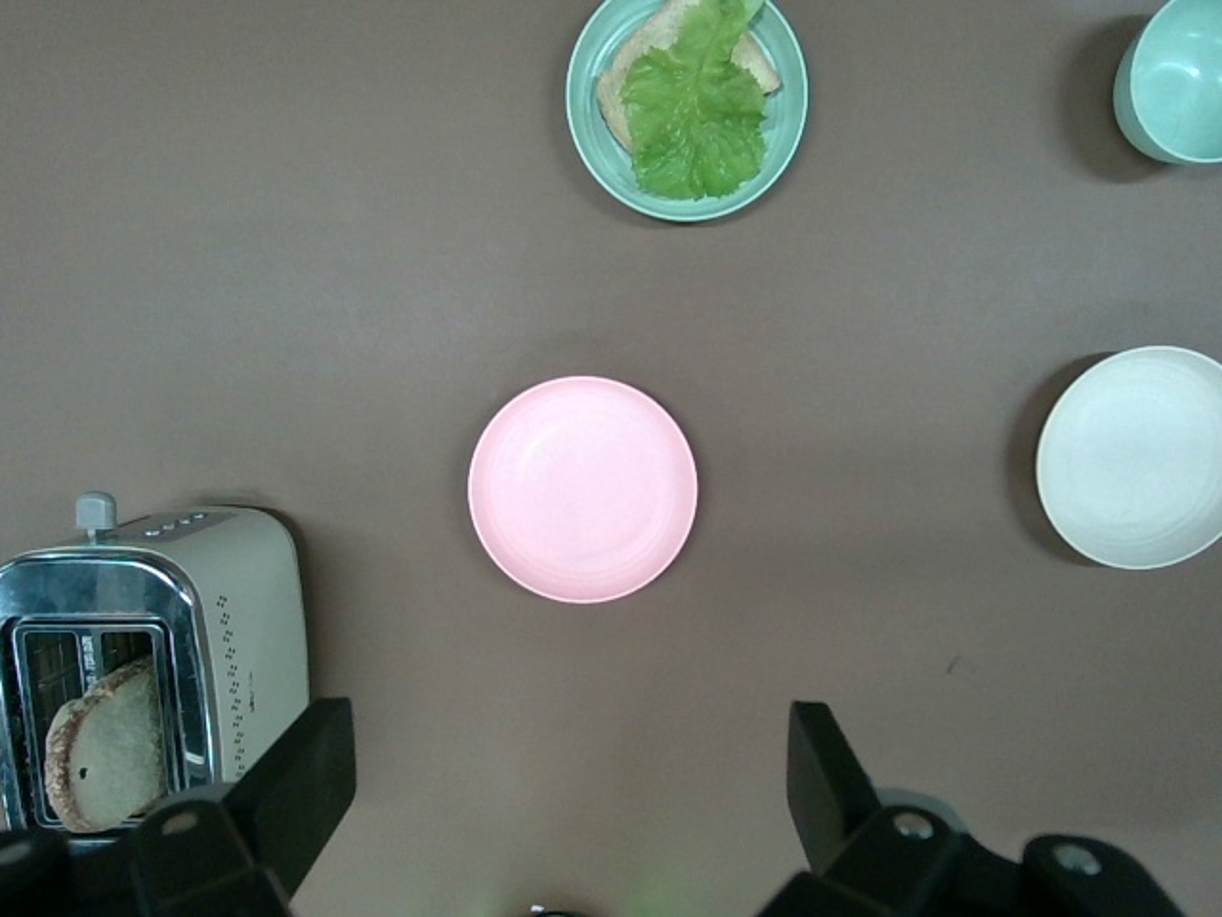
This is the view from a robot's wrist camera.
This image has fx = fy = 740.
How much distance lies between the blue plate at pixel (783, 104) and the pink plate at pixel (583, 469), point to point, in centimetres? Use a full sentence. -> The estimated distance from the pink plate at pixel (583, 469) to the blue plate at pixel (783, 104) is 35.6 centimeters.
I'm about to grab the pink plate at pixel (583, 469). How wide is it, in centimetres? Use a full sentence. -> The breadth of the pink plate at pixel (583, 469) is about 19.9 centimeters.
